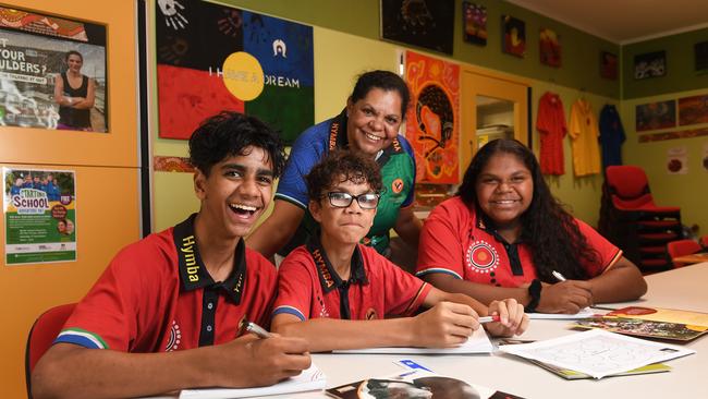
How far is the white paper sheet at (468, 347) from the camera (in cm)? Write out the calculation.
Opposite edges: (332, 351), (493, 346)
Real size ≈ 33.0 cm
Size in the image = sqrt((493 - 332)^2 + (351 - 346)^2) = 161 px
Focal length ≈ 520 px
Depth = focal length * real size / size in the image = 520 * 33.0 / 161 = 106.6 cm
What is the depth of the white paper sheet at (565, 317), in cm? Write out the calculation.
Opposite edges: (530, 318), (595, 312)
Real size ≈ 17.8 cm
Size in the image = sqrt((595 - 530)^2 + (318 - 312)^2) = 65 px
Depth = focal length * real size / size in the image = 520 * 17.8 / 65 = 142.4 cm
